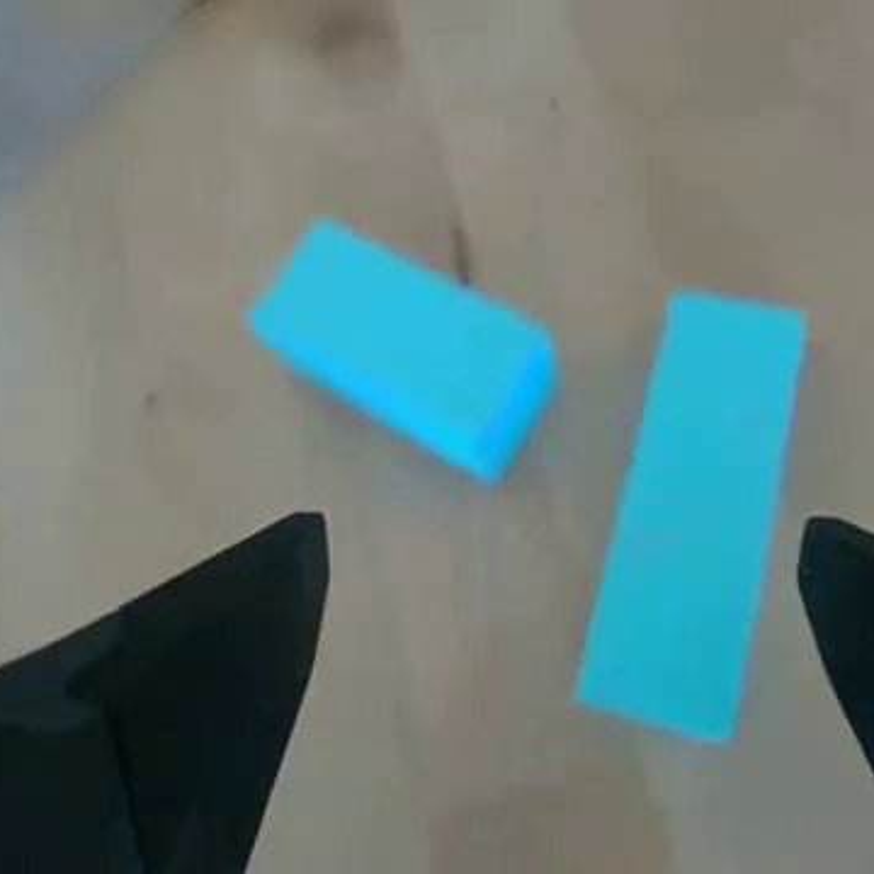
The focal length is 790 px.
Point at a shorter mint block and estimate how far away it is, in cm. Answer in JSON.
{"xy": [404, 348], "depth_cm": 17.7}
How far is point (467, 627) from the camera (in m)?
0.18
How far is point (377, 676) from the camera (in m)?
0.18
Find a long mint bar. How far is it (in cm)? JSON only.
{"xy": [697, 513], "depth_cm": 16.6}
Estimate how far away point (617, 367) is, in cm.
19.5
